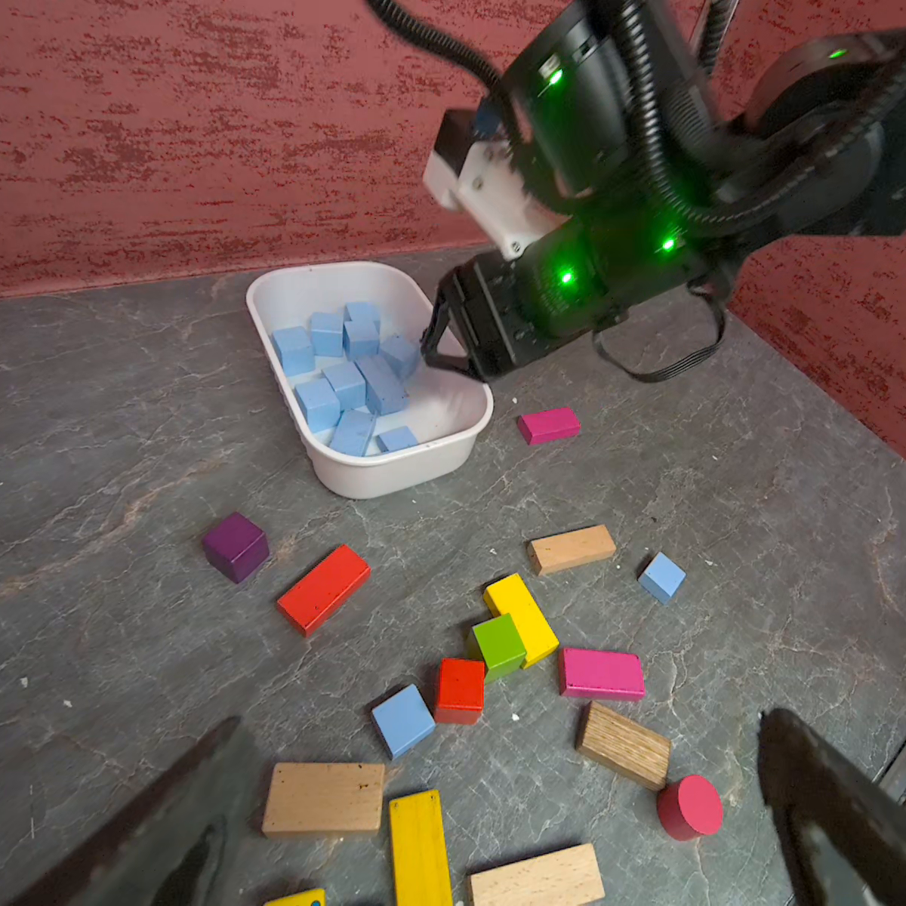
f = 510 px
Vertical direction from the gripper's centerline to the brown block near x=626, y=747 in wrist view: down
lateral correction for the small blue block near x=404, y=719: left
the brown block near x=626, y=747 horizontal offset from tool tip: 80 mm right
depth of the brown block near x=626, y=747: 341 mm
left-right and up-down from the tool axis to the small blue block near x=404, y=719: 64 mm left and 198 mm down
